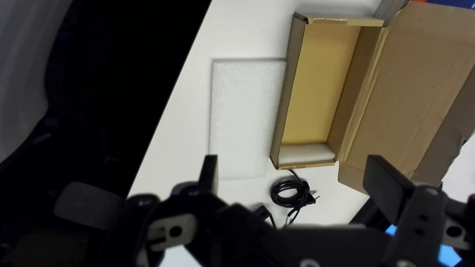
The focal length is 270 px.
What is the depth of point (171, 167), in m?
0.493
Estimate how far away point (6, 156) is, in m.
0.452
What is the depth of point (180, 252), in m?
0.635
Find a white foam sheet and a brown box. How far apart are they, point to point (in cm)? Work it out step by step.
White foam sheet: at (248, 79), depth ≈ 43.1 cm
Brown box: at (385, 99), depth ≈ 43.0 cm
Difference across the image ≈ 21.8 cm
Depth difference = 43.1 − 43.0 = 0.1 cm
Total distance = √(difference across the image² + depth difference²) = √(21.8² + 0.1²) = 21.8 cm
